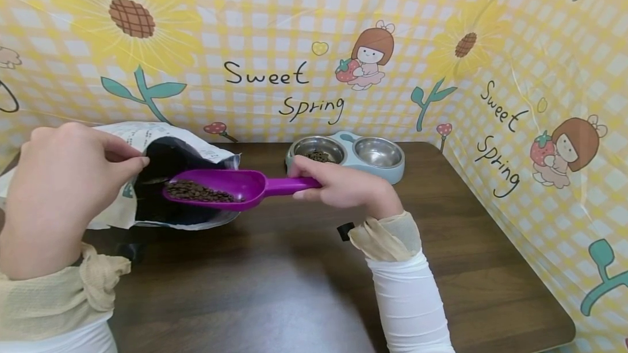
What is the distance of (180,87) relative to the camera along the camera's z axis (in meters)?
0.54

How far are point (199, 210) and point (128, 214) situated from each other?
14.3cm

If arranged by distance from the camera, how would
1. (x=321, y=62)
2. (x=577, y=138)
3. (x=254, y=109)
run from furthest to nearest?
(x=254, y=109) > (x=321, y=62) > (x=577, y=138)

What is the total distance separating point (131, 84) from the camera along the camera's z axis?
521 millimetres

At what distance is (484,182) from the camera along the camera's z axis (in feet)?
2.12

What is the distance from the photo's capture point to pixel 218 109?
0.60 m

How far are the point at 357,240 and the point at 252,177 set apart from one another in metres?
0.20

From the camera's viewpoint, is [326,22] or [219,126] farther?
[219,126]

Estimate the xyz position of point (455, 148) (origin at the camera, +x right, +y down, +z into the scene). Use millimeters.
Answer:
(392, -86, 754)

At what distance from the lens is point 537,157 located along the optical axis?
50.0 cm

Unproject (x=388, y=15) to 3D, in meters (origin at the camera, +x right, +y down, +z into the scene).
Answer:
(0.140, -0.332, 0.518)

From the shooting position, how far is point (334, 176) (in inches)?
14.60

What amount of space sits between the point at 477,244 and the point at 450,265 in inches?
3.87

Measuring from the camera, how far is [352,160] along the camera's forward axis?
0.64 meters

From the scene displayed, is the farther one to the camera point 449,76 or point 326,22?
point 449,76

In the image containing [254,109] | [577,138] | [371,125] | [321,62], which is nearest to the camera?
[577,138]

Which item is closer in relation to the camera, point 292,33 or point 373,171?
point 292,33

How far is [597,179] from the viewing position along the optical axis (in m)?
0.39

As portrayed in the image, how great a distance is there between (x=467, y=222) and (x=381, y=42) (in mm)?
472

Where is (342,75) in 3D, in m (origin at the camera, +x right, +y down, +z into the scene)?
(0.062, -0.240, 0.601)

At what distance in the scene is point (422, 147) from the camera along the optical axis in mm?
839

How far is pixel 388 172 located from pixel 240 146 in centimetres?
38.3

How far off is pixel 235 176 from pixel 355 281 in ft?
0.97
